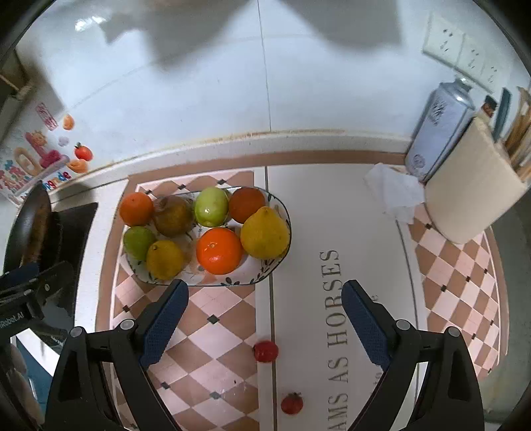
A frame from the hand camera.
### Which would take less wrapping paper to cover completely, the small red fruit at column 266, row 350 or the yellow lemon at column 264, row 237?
The small red fruit.

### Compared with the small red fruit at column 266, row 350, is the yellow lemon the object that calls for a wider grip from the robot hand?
Yes.

